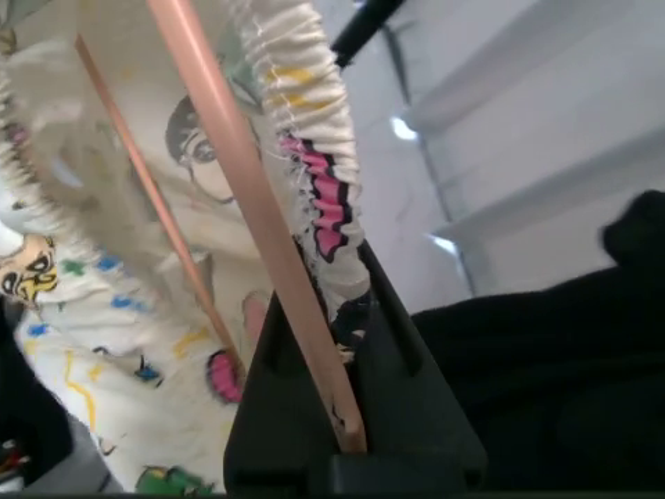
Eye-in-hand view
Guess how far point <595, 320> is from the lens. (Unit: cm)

54.2

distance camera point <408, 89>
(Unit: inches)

66.7

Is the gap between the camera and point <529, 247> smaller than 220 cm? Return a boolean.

True

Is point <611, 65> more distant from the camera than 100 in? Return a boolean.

False

